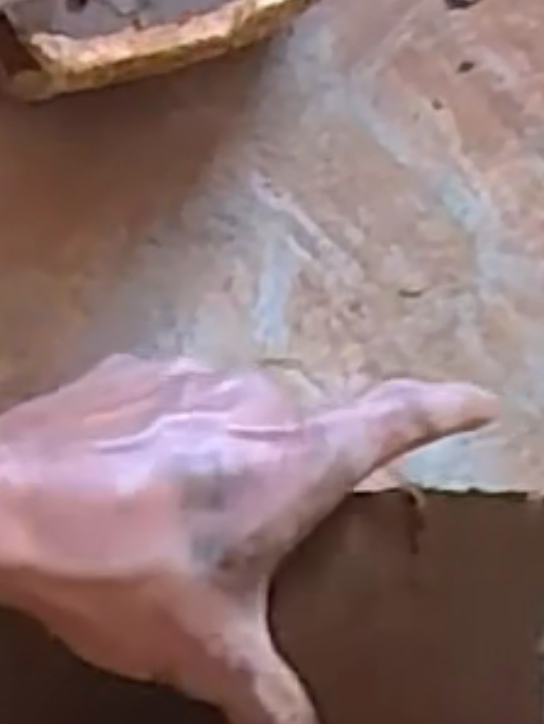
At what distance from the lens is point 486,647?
0.392m

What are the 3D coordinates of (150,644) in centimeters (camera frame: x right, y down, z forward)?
(-3.1, 7.2, 36.7)

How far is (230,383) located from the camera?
39.8 cm

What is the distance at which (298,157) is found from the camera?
1.775 ft

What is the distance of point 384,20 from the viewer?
1.838 feet

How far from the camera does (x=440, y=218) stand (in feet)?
1.742

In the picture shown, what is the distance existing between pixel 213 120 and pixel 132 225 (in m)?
0.055

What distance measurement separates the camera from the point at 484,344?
51.7 centimetres

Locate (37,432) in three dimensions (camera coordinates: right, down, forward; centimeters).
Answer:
(-6.1, 1.8, 36.5)

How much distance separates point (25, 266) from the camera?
525 mm

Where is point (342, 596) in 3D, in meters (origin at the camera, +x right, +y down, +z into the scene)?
(0.020, 0.067, 0.410)

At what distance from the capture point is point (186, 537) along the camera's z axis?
36.6 centimetres

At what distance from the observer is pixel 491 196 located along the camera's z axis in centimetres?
53.4

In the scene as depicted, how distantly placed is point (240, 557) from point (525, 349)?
0.602 feet
